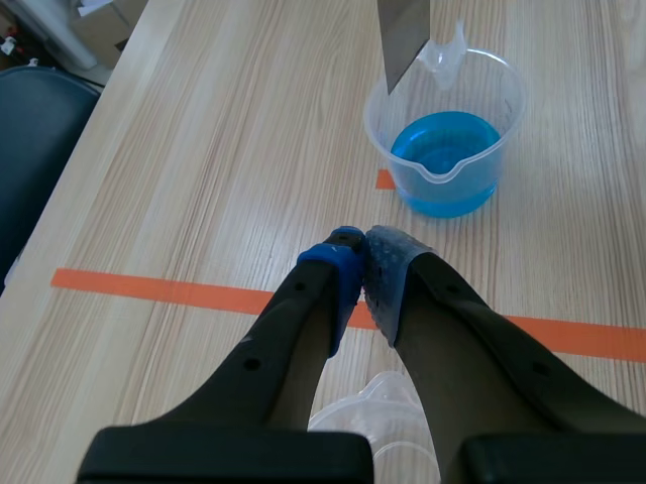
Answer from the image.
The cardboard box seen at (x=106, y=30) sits 180.7 cm from the camera.
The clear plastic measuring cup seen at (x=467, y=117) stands 8.8 cm high.
